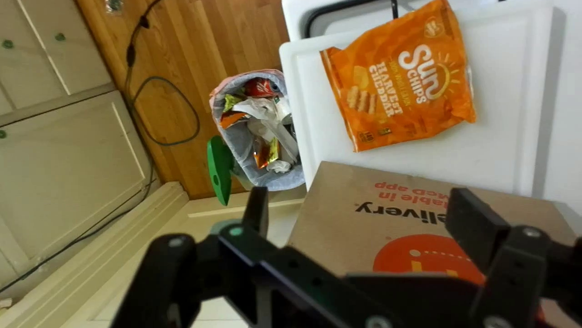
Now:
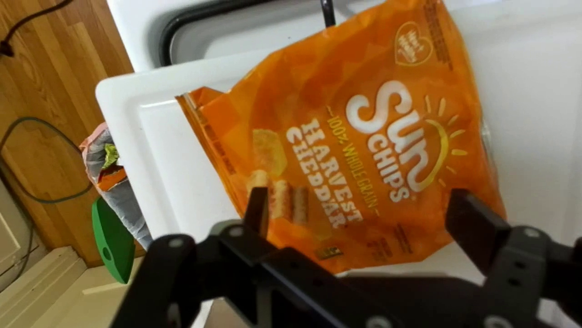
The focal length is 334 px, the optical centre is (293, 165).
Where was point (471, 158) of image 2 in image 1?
[461, 84]
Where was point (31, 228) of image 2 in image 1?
[151, 164]
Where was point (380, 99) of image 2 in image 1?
[415, 53]
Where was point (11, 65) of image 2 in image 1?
[146, 35]
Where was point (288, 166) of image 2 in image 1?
[368, 84]
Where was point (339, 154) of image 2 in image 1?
[393, 78]
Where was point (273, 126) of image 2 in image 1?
[363, 64]
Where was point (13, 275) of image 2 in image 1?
[140, 198]
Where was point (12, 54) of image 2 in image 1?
[147, 26]
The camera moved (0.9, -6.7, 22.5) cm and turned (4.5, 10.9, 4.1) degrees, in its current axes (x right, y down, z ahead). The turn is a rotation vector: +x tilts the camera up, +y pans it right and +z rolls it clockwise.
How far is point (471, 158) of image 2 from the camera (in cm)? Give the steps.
In image 1: (461, 84)
Lens distortion: small
Without the rotation = (461, 84) rotated by (-4.5, -10.9, -4.1) degrees = (381, 107)
Disparity in x = 381 − 471 = -90 px
Pixels from centre = 381 − 293 = 88 px
Depth = (focal length × move right − pixels from centre × move ahead) ÷ disparity = (334 × 0.9 − 88 × 22.5) ÷ (-90) = (300.6 − 1980) ÷ (-90) = -1679.4 ÷ (-90) = 18.7 cm
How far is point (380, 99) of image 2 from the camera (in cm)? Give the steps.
In image 1: (415, 53)
Lens distortion: small
Without the rotation = (415, 53) rotated by (-4.5, -10.9, -4.1) degrees = (338, 80)
Disparity in x = 338 − 380 = -42 px
Pixels from centre = 338 − 293 = 45 px
Depth = (focal length × move right − pixels from centre × move ahead) ÷ disparity = (334 × 0.9 − 45 × 22.5) ÷ (-42) = (300.6 − 1012.5) ÷ (-42) = -711.9 ÷ (-42) = 16.9 cm
